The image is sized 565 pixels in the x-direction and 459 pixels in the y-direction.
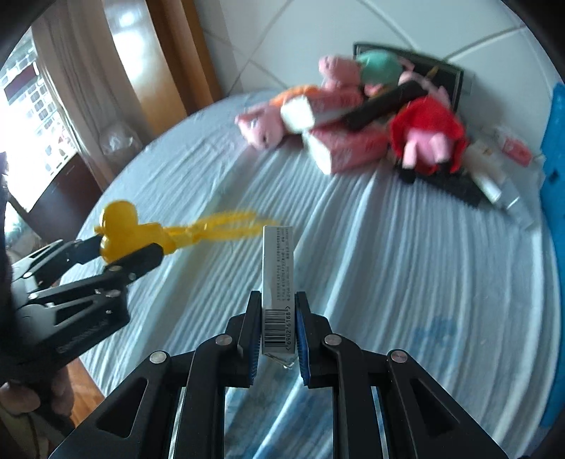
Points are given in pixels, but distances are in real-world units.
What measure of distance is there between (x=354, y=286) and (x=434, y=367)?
121mm

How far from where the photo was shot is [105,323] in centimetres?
7.5

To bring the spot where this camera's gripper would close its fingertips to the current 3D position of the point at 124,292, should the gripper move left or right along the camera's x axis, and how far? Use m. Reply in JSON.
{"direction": "left", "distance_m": 0.091}

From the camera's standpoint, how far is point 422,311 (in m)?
0.174

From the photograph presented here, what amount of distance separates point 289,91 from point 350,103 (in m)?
0.141

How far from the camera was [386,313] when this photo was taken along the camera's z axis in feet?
0.596

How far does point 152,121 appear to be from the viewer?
77.8 centimetres

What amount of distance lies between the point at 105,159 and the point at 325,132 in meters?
1.312

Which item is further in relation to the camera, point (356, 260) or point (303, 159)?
point (303, 159)

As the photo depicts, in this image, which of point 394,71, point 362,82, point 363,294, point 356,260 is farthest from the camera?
point 362,82

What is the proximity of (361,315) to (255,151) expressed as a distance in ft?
1.046

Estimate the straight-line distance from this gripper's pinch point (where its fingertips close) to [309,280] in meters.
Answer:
0.091

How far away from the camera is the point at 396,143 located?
248 millimetres

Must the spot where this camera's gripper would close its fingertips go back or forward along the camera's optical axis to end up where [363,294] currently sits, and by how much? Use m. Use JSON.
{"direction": "forward", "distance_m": 0.068}

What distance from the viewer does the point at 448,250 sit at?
0.666 feet

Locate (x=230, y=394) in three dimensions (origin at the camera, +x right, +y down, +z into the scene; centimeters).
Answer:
(-4.4, 14.0, 15.8)

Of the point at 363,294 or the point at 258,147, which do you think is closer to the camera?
the point at 363,294

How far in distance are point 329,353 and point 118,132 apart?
1427mm

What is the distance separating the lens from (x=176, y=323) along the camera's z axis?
0.207 metres

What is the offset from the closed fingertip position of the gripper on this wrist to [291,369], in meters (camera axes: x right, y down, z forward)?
(0.010, 0.076, 0.037)

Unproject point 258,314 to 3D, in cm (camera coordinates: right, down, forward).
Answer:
(-1.0, 3.5, 9.9)

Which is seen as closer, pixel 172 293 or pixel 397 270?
pixel 397 270

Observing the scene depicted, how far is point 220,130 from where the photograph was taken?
0.462 metres

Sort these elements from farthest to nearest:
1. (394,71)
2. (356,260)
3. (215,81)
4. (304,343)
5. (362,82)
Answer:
(215,81) > (362,82) > (394,71) > (356,260) > (304,343)

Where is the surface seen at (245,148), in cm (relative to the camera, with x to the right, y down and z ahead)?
(-6.3, -17.4, 38.3)

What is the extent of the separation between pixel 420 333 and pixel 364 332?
5.8 centimetres

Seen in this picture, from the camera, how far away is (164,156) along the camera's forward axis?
0.446 m
